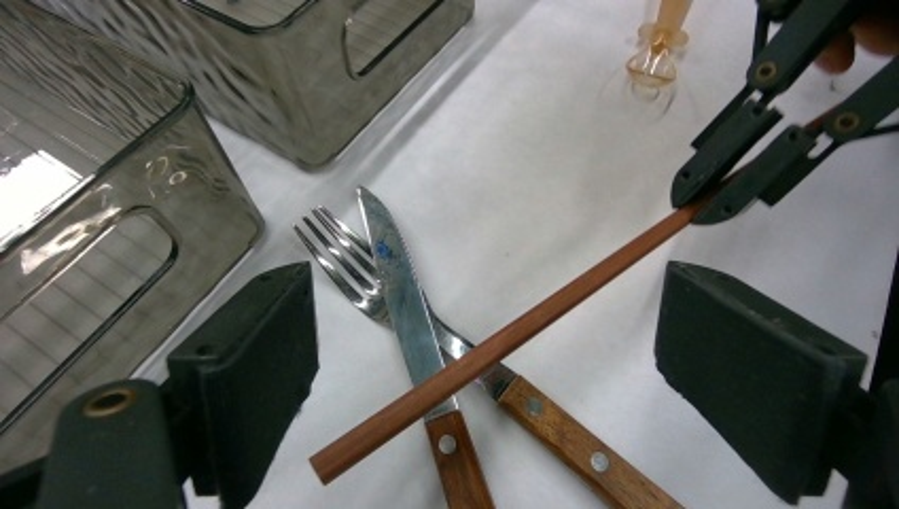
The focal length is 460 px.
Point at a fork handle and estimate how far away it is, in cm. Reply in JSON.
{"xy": [620, 482], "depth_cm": 14.7}
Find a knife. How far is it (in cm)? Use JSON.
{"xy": [463, 482], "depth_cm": 14.7}
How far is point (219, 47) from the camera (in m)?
0.171
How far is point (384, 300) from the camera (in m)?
0.182
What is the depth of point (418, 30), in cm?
22.8
